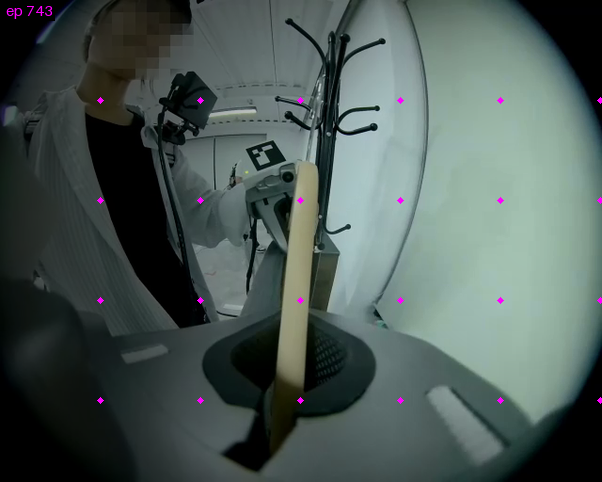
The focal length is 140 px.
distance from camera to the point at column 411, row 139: 18 in
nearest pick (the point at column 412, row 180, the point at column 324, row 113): The point at column 324, row 113
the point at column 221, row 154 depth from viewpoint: 152 in
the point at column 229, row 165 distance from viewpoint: 158 in
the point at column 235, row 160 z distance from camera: 156 in
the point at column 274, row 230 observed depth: 8 in
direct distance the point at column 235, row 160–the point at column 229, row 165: 11 in
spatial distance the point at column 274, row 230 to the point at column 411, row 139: 29 in
